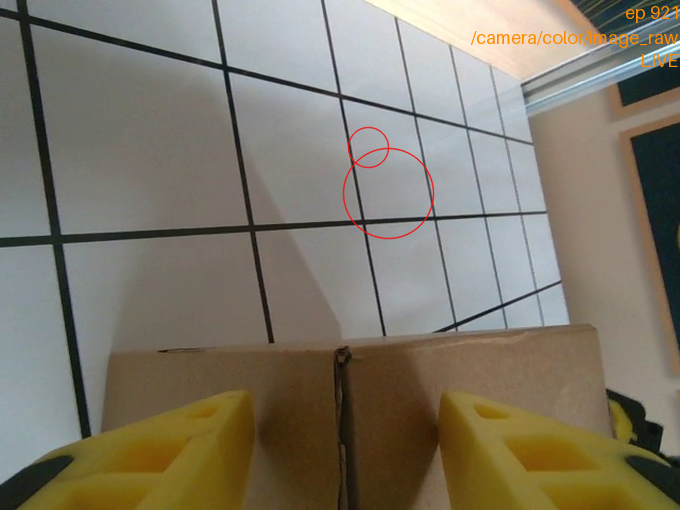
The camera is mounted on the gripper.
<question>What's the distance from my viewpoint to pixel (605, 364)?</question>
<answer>23.4 inches</answer>
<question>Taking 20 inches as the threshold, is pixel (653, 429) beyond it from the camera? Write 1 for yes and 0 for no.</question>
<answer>0</answer>
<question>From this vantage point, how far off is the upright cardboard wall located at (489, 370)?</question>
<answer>4.5 inches</answer>
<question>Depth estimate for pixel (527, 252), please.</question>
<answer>20.8 inches</answer>
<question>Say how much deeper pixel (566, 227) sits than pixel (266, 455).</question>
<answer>20.6 inches</answer>
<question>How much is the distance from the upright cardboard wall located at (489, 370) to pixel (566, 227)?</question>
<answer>23.1 inches</answer>
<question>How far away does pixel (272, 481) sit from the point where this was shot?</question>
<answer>3.5 inches</answer>
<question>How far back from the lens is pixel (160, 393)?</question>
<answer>5.4 inches</answer>
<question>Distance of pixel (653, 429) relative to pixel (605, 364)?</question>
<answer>17.0 inches</answer>
